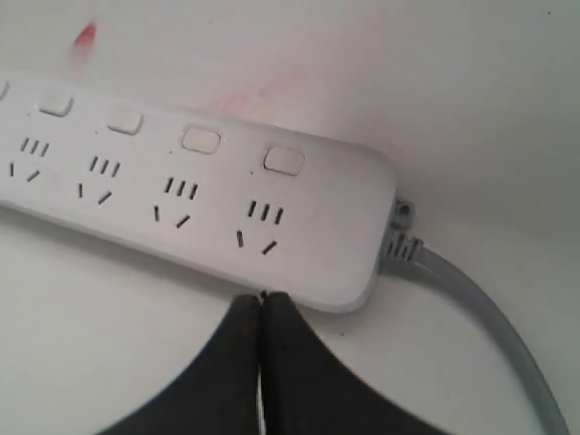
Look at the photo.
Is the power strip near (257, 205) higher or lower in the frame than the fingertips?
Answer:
Higher.
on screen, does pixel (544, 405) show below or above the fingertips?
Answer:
Below.
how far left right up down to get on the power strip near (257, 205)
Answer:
Left 2 millimetres; up 4 millimetres.
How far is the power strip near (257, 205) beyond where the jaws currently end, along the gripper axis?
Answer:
95 millimetres.
